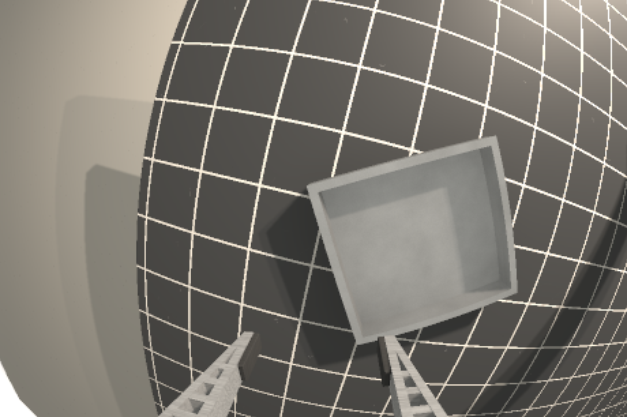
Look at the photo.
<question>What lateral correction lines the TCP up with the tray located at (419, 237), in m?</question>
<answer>0.072 metres right, more or less.</answer>
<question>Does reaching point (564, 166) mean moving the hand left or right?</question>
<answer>From what I can see, right.</answer>
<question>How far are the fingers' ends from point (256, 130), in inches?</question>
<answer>About 7.3 inches from point (256, 130).</answer>
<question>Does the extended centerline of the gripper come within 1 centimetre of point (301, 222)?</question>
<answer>nope</answer>
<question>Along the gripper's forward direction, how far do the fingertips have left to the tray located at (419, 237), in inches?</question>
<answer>5.8 inches in the pointing direction.</answer>
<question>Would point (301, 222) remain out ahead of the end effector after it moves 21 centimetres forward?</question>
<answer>nope</answer>
